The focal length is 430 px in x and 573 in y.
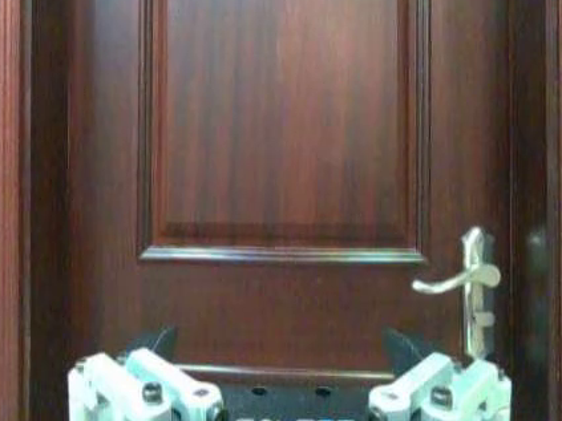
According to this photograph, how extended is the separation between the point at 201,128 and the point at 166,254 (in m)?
0.157

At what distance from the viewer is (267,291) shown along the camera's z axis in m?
0.660

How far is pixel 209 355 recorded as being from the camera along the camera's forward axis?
0.666 m

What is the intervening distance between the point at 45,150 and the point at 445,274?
59.8 centimetres

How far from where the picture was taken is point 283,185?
0.659 m

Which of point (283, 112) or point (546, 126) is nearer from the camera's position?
point (546, 126)

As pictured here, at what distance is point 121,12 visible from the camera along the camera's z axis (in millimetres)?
667

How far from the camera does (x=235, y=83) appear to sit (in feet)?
2.169

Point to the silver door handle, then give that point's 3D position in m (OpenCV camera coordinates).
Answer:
[467,290], at (0.266, 0.085, 0.634)

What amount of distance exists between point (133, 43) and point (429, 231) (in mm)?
504

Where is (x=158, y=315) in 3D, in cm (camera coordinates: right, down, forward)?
(-19.0, 12.2, 66.6)

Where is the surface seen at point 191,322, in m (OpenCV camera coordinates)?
(-0.138, 0.129, 0.666)

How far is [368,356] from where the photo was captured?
2.145ft

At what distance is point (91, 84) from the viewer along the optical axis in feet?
2.195

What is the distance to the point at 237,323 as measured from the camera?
663 mm

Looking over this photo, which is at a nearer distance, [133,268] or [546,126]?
[546,126]

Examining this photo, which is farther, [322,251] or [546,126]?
[322,251]

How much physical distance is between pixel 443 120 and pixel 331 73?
172 millimetres
